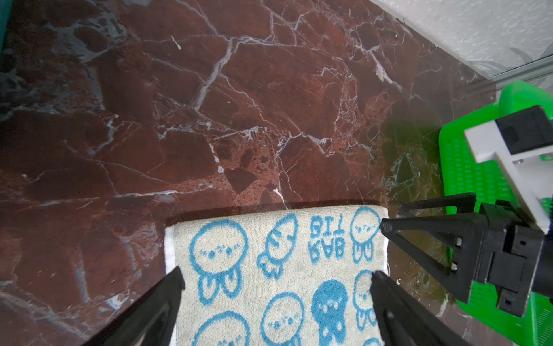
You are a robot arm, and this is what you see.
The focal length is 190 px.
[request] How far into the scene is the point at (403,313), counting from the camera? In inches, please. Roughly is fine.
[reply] Somewhere near 3 inches.
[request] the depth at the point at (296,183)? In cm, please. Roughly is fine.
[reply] Somewhere near 22 centimeters.
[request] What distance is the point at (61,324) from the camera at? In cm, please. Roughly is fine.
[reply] Depth: 13 centimeters.
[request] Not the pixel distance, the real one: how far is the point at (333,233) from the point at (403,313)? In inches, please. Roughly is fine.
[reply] Approximately 6 inches.
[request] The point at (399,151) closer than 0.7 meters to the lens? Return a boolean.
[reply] true
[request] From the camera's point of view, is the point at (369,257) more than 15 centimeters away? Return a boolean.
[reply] true
